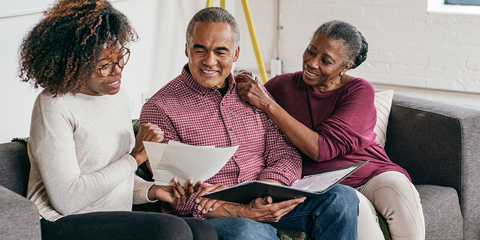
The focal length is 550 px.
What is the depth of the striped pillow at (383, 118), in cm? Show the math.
Opposite edges: (391, 89), (381, 146)
Physical span ≈ 26.5 cm
Span in the image = √((391 - 381)² + (146 - 89)²) = 58 px
Depth = focal length · physical span / span in the image = 550 · 26.5 / 58 = 251.3 cm
